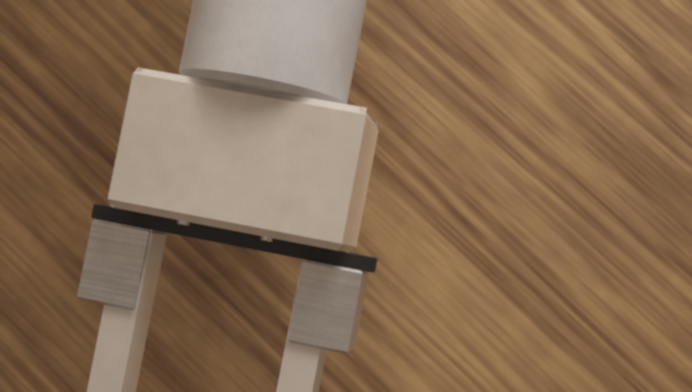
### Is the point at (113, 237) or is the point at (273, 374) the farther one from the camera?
The more distant is the point at (273, 374).

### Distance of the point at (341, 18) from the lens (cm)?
The point at (341, 18) sits about 46.2 cm away.

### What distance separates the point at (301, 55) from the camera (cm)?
That's 45.1 cm.

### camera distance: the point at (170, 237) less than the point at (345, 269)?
No.

